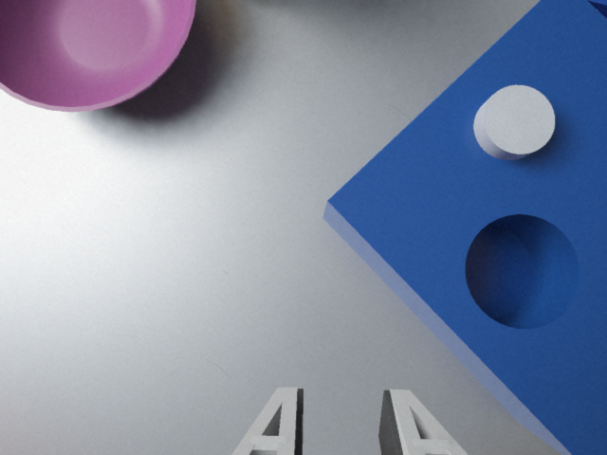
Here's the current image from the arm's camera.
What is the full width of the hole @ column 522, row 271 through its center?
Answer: approx. 5 centimeters
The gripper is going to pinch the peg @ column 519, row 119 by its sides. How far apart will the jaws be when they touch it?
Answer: approx. 3 centimeters
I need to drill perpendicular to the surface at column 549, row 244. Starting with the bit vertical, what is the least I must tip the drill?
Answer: approx. 90 deg
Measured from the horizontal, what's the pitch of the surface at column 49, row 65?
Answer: approx. 33 deg
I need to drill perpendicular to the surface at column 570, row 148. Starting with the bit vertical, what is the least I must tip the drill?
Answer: approx. 0 deg
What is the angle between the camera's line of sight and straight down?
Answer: approx. 5 deg
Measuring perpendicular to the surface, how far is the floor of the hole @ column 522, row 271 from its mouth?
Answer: approx. 4 centimeters
